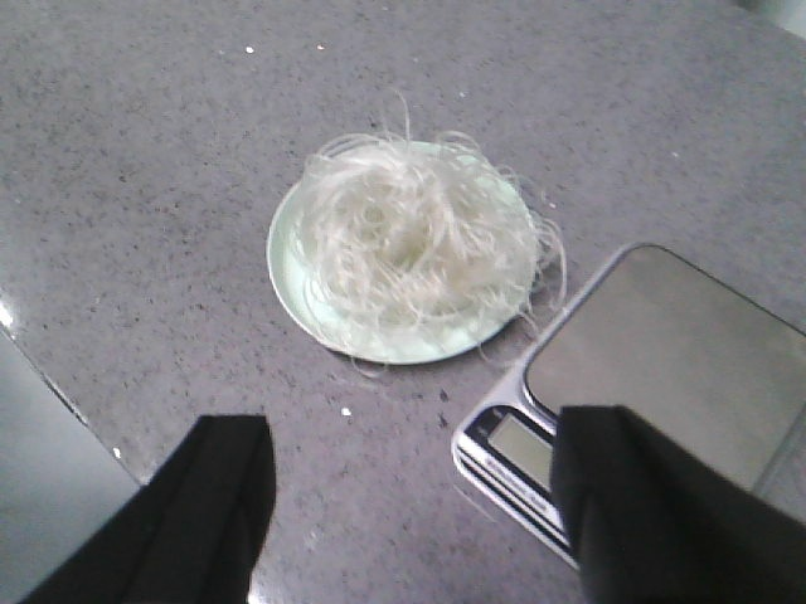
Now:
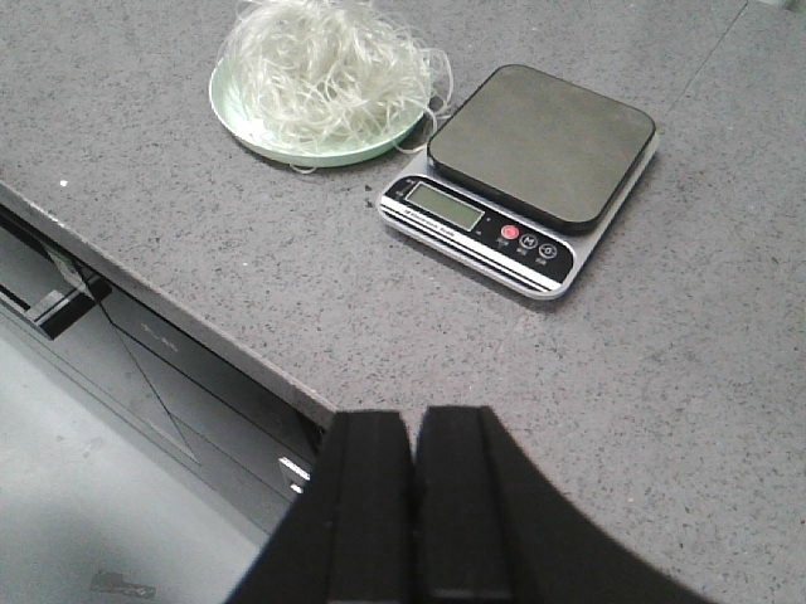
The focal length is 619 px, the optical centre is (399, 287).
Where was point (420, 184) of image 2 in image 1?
[509, 419]
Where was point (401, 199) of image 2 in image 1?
[484, 442]
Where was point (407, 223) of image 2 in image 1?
[488, 482]
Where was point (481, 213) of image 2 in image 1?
hidden
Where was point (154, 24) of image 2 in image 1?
[214, 120]
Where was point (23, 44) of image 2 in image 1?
[65, 140]
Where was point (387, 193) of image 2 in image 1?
[467, 429]
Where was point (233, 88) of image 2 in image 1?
[296, 234]
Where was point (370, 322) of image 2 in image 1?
out of view
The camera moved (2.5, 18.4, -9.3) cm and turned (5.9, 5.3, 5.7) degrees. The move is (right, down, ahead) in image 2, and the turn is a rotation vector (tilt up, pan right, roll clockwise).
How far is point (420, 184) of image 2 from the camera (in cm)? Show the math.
Same point in image 1: (509, 419)
Lens distortion: small
With the camera's turn undone = (509, 419) rotated by (-5.9, -5.3, -5.7) degrees = (469, 476)
Disparity in y = 476 - 184 = 292 px
Pixels from centre = 476 - 287 = 189 px
Depth = (focal length * move down - pixels from centre * move ahead) / disparity = (619 * 18.4 - 189 * (-9.3)) / 292 = (11389.6 - (-1757.7)) / 292 = 13147.3 / 292 = 45.0 cm
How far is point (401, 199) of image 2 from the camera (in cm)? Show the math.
Same point in image 1: (484, 442)
Lens distortion: small
With the camera's turn undone = (484, 442) rotated by (-5.9, -5.3, -5.7) degrees = (446, 503)
Disparity in y = 503 - 199 = 304 px
Pixels from centre = 503 - 287 = 216 px
Depth = (focal length * move down - pixels from centre * move ahead) / disparity = (619 * 18.4 - 216 * (-9.3)) / 304 = (11389.6 - (-2008.8)) / 304 = 13398.4 / 304 = 44.1 cm
